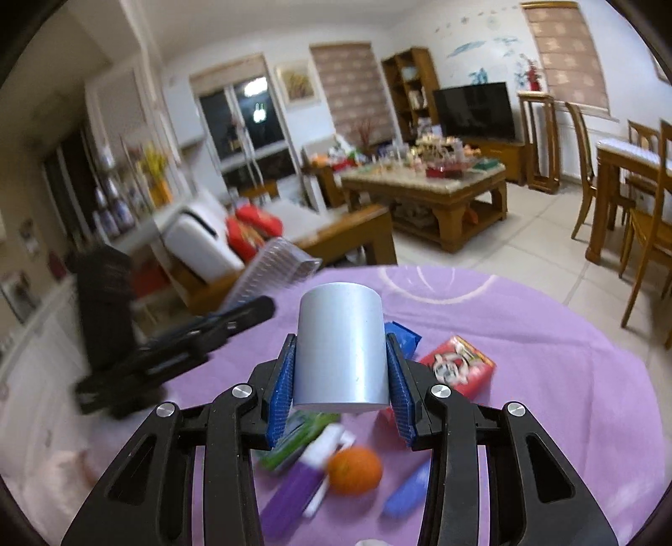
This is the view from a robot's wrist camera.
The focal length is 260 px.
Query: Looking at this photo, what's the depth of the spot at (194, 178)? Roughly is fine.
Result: 295 cm
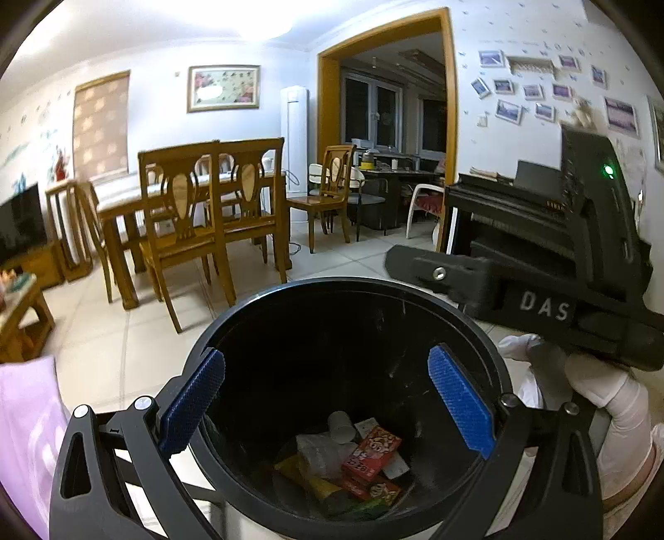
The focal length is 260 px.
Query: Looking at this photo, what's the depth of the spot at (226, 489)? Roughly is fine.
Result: 11 cm
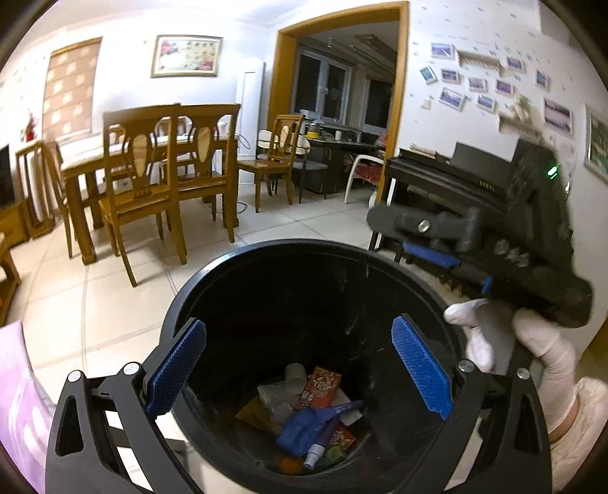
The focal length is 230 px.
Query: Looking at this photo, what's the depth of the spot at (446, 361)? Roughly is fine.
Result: 7 cm
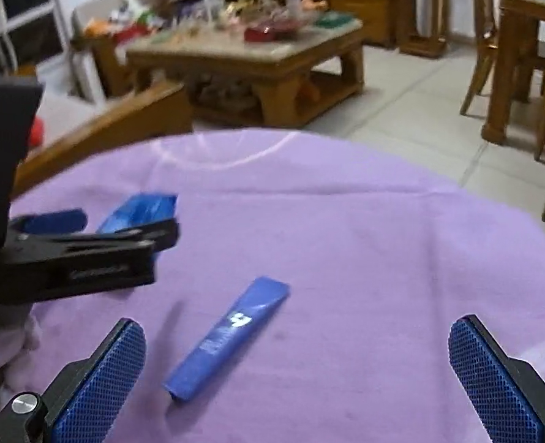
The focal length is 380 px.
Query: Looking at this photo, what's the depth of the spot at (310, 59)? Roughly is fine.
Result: 176 cm
